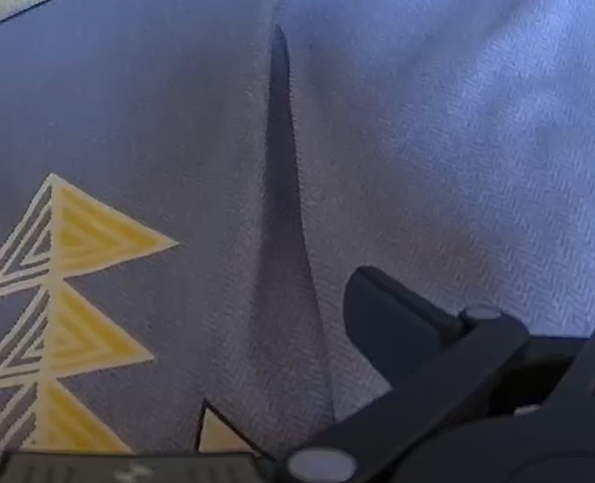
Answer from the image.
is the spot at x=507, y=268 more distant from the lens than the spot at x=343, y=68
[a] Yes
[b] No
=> [b] No
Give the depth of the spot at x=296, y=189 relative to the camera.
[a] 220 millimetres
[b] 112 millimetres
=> [a] 220 millimetres
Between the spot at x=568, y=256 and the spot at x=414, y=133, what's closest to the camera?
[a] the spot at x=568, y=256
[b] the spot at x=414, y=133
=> [a] the spot at x=568, y=256
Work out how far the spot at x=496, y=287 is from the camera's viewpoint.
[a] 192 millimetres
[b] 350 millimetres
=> [a] 192 millimetres
